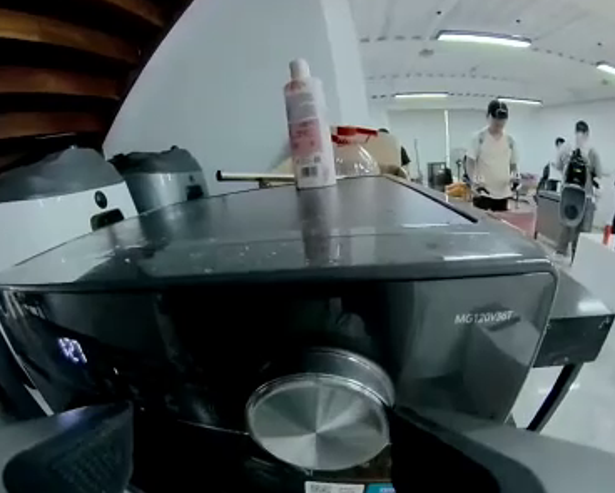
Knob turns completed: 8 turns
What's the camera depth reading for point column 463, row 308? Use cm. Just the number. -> 9.1
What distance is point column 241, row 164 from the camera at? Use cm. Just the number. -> 153.1
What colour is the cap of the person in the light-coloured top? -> The cap is black.
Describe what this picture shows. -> A dark appliance with a large round knob fills the foreground between two gripper fingers, with a bottle on top of it and people standing in a bright room behind.
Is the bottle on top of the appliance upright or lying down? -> The bottle is standing upright.
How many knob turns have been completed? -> 8 turns have been completed.
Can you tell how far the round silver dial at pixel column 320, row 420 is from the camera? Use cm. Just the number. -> 8.9
